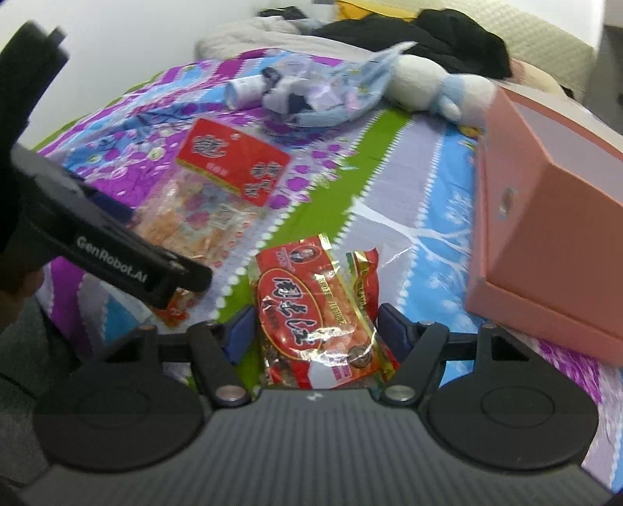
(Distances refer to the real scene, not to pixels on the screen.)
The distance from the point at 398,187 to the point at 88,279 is 30.9 cm.
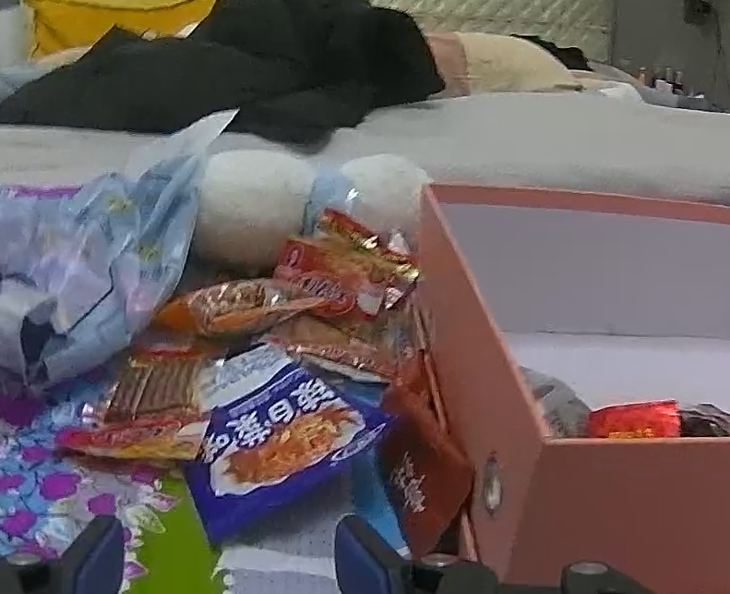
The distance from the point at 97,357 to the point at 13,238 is 12.3 cm.
